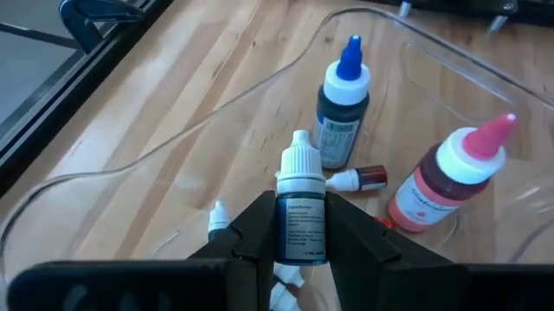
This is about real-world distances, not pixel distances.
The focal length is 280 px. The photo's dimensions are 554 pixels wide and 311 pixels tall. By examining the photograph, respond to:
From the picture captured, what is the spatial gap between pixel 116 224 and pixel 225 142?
115 millimetres

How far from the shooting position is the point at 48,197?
0.250 meters

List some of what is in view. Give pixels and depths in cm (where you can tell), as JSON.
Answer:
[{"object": "small red bottle", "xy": [359, 178], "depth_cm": 22.1}, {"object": "clear bowl", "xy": [251, 130]}, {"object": "blue-capped dark bottle", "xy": [342, 108], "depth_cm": 17.7}]

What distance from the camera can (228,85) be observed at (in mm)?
304

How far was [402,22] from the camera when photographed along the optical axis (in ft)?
1.130

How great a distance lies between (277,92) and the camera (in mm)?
295

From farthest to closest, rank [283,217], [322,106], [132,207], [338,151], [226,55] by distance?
[226,55], [132,207], [338,151], [322,106], [283,217]

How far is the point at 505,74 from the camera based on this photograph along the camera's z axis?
0.293 metres

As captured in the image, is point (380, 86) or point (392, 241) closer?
point (392, 241)

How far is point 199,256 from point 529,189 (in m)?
0.280

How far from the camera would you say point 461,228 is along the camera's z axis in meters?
0.216

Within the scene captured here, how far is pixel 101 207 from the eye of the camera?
9.48 inches

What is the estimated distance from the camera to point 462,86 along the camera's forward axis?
28.8 cm

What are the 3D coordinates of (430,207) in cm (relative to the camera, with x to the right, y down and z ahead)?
(9.3, 3.1, 17.1)

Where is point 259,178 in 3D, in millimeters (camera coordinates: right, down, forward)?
(-17, 18, 246)

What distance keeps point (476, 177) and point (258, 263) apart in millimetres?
131

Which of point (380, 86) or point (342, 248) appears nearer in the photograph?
point (342, 248)
